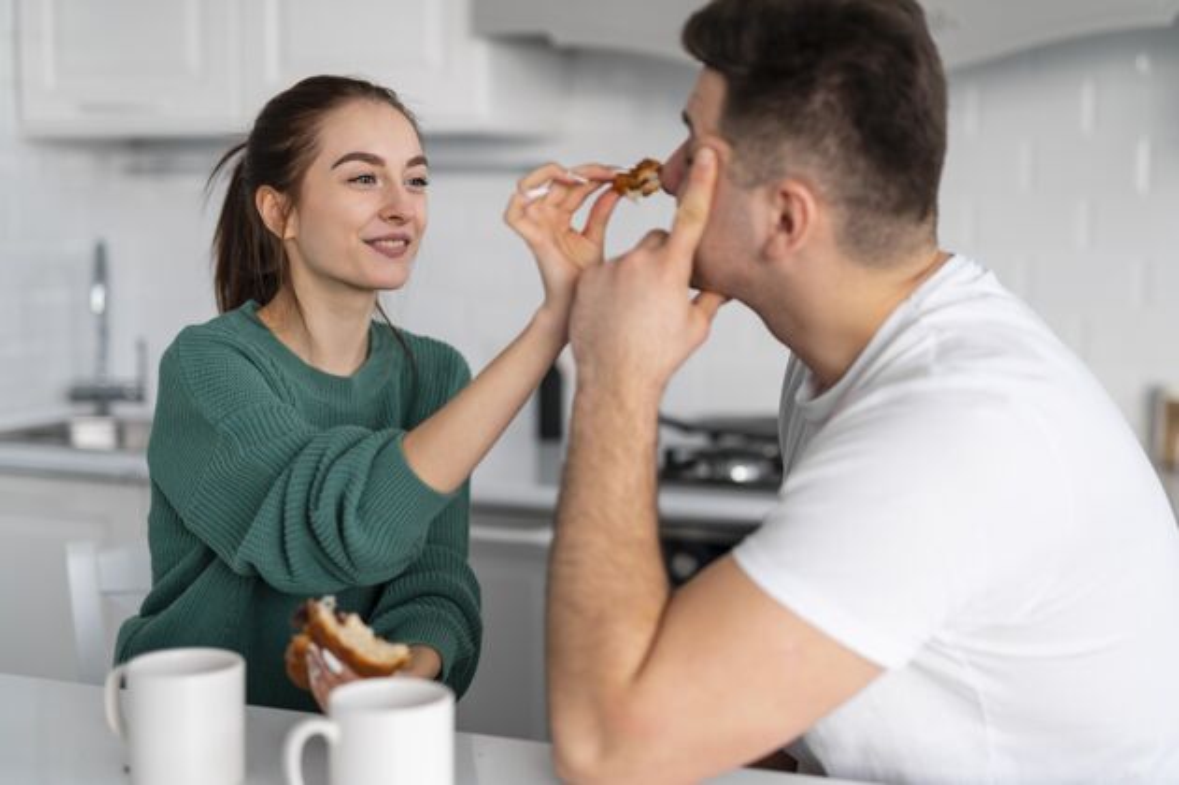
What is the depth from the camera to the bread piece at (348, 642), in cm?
132.8
